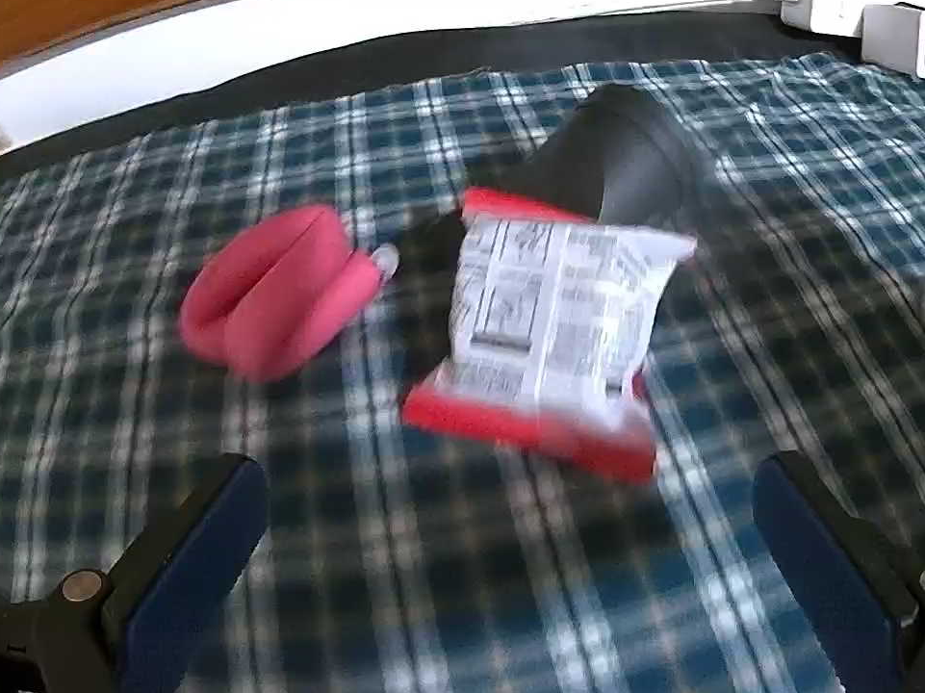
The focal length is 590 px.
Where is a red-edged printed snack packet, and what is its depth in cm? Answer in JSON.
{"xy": [556, 296], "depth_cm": 13.5}
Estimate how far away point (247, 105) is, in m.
0.256
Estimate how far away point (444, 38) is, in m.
0.286
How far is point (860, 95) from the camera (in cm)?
28.1
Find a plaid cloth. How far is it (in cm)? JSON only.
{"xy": [471, 649], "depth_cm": 11.0}
